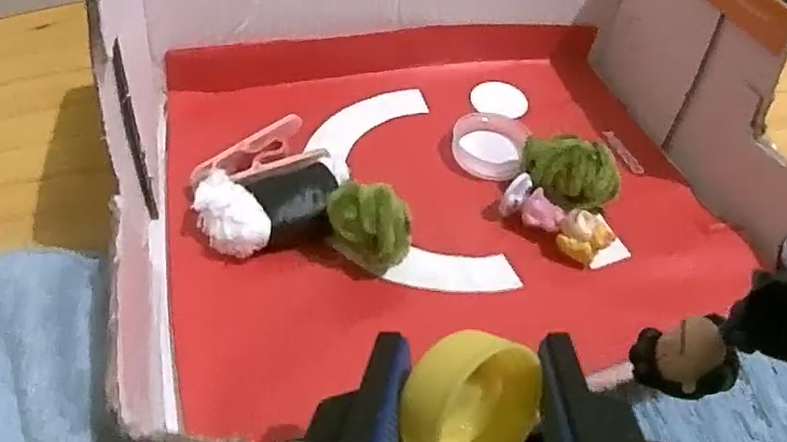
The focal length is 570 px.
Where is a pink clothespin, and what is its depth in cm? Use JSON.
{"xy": [256, 154], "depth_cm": 23.8}
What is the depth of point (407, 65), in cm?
32.0
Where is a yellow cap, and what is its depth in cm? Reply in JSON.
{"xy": [469, 373], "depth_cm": 9.9}
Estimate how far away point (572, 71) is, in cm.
35.3
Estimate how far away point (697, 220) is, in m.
0.273
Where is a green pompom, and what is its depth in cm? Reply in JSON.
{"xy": [577, 171], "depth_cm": 25.1}
